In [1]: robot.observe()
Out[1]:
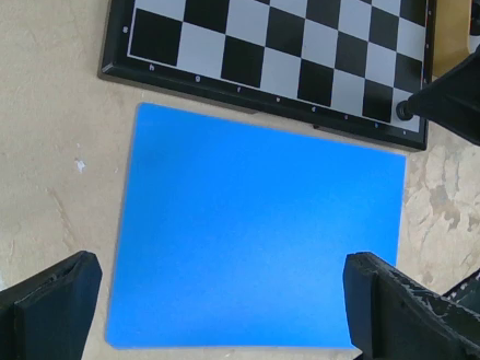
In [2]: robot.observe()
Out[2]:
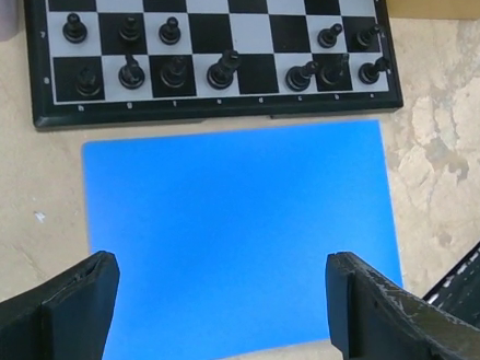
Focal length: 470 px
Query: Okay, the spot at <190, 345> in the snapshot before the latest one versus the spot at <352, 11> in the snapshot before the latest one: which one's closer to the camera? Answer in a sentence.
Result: It's the spot at <190, 345> in the snapshot before the latest one.
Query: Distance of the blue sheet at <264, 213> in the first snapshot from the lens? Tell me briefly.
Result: 34.7 cm, roughly.
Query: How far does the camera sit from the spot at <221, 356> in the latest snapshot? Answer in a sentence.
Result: The depth is 32.5 cm.
